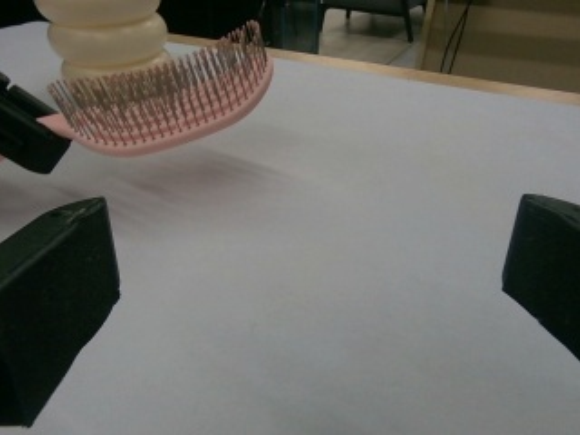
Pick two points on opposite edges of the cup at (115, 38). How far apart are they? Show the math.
Physical span: about 9.6 cm
Opposite edges: (49, 38), (165, 38)
Span in pixels = 165 - 49 = 116 px
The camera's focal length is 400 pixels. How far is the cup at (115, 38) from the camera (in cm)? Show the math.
Distance from the camera = focal length * physical span / span in pixels = 400 * 9.6 / 116 = 33.1 cm
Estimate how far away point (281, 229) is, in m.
0.22
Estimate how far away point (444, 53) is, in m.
1.40
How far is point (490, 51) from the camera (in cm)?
132.3
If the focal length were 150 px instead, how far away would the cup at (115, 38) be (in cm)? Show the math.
Distance from the camera = focal length * physical span / span in pixels = 150 * 9.6 / 116 = 12.4 cm
